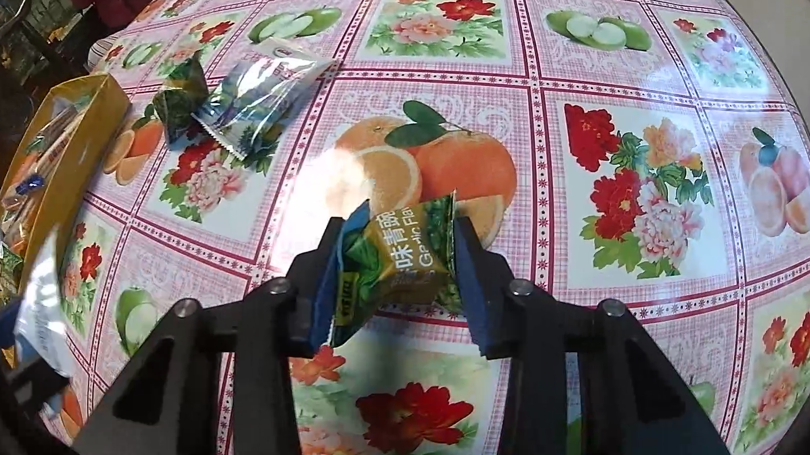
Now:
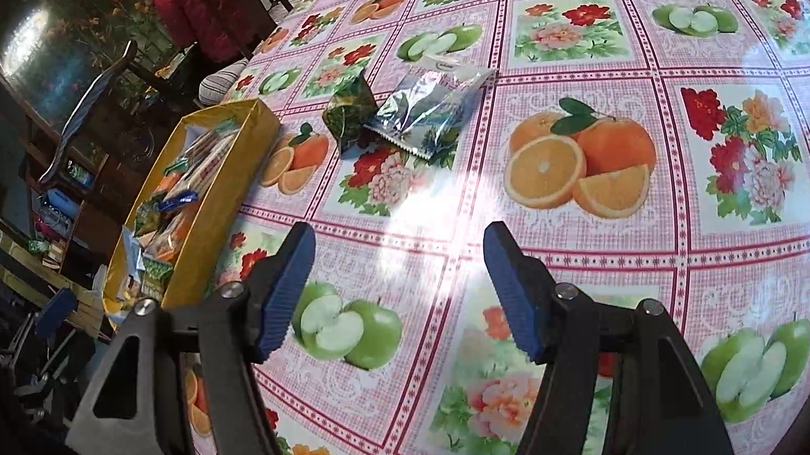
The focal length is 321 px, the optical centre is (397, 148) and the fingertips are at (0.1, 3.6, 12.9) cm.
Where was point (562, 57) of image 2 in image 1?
[421, 53]
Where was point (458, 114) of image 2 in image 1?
[283, 110]
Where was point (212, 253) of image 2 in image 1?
[60, 244]
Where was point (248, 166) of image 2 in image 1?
[93, 149]
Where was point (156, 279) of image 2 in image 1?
[10, 271]
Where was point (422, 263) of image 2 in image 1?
[225, 282]
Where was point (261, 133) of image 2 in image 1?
[109, 113]
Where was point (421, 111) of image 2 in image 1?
[246, 103]
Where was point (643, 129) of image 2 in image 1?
[505, 150]
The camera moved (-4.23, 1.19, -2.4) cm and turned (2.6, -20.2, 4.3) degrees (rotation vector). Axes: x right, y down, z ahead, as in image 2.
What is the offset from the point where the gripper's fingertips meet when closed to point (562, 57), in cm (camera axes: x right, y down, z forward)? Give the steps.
Same point in image 1: (421, 53)
Lens distortion: too large to triangulate
Depth ≈ 20.2 cm
Right of the camera ≈ 11.8 cm
Down from the camera ≈ -6.5 cm
Offset = (right, down, depth) − fingertips = (11.8, -6.5, 20.2) − (0.1, 3.6, 12.9) = (11.7, -10.1, 7.3) cm
If I closed now, would that point be between the fingertips? no
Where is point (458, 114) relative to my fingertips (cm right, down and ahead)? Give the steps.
Same point in image 1: (283, 110)
Lens distortion: too large to triangulate
Depth ≈ 20.8 cm
Right of the camera = (x − centre x) × depth ÷ focal length = (458 − 397) × 20.8 ÷ 321 = 4.0 cm
Down from the camera = (y − centre y) × depth ÷ focal length = (114 − 148) × 20.8 ÷ 321 = -2.2 cm
Offset = (right, down, depth) − fingertips = (4.0, -2.2, 20.8) − (0.1, 3.6, 12.9) = (3.9, -5.8, 7.9) cm
If I closed now, would that point be between the fingertips? no
